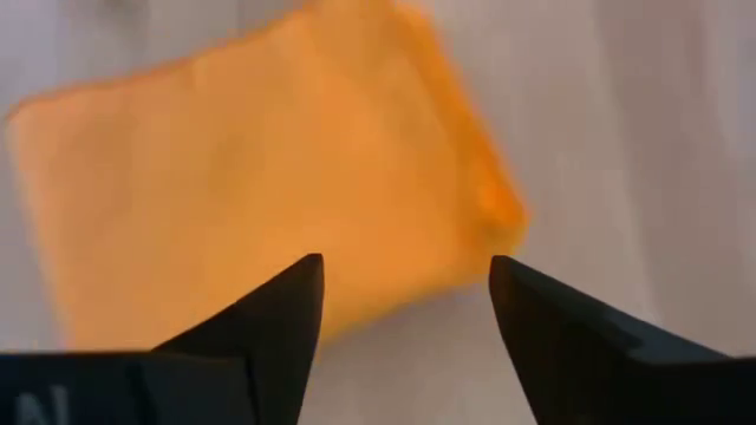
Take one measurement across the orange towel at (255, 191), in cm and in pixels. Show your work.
True size ≈ 21.6 cm
Edges: (43, 266), (473, 116)
Size in the image = √((473 − 43)² + (266 − 116)²) = 455 px
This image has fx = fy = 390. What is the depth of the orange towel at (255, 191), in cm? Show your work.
Depth = focal length × true size / size in the image = 390 × 21.6 / 455 = 18.5 cm
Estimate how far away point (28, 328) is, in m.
0.175
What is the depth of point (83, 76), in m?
0.196
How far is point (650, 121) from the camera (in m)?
0.189
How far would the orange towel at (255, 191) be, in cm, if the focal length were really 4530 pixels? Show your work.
Depth = focal length × true size / size in the image = 4530 × 21.6 / 455 = 215.1 cm
